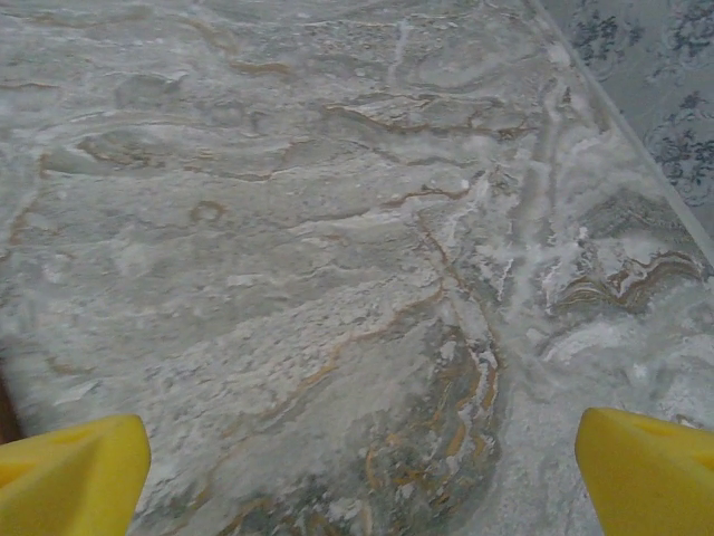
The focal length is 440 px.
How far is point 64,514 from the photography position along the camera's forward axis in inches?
2.74

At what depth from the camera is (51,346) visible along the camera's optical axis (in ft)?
0.528

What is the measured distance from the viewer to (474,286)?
0.639 ft

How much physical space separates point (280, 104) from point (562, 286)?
0.165 m

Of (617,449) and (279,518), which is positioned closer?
(617,449)

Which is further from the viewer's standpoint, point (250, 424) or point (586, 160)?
point (586, 160)

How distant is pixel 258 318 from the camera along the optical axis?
17.6 cm

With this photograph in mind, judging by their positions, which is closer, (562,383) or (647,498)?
(647,498)

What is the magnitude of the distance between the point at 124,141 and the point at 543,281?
8.09 inches

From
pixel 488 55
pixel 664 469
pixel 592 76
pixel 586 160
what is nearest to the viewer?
pixel 664 469

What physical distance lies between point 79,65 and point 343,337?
19.0 centimetres

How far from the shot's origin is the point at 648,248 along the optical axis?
217mm

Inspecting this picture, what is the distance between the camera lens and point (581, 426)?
0.093 metres

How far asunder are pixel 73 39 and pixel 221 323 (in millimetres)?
174

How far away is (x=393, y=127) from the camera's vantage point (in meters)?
0.226

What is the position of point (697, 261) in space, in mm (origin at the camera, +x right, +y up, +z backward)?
(171, 3, -218)

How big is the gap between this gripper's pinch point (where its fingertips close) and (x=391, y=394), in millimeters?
79

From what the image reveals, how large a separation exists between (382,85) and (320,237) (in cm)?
10.1

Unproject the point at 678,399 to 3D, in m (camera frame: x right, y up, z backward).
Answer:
(0.138, -0.056, -0.185)

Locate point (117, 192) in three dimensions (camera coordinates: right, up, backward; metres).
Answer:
(-0.106, 0.033, -0.190)

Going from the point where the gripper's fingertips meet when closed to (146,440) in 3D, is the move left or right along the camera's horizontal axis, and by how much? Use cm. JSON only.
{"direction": "left", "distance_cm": 4.8}

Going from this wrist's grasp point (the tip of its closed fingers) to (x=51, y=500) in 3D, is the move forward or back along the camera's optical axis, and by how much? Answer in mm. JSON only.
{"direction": "back", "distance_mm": 26}

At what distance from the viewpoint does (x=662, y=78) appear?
0.279 meters

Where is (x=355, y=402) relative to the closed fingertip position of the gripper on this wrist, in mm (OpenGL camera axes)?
(-2, -16, -74)

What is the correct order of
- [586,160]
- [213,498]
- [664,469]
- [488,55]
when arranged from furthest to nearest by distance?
[488,55] → [586,160] → [213,498] → [664,469]

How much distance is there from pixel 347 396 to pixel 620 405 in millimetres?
115

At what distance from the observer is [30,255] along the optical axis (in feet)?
0.571
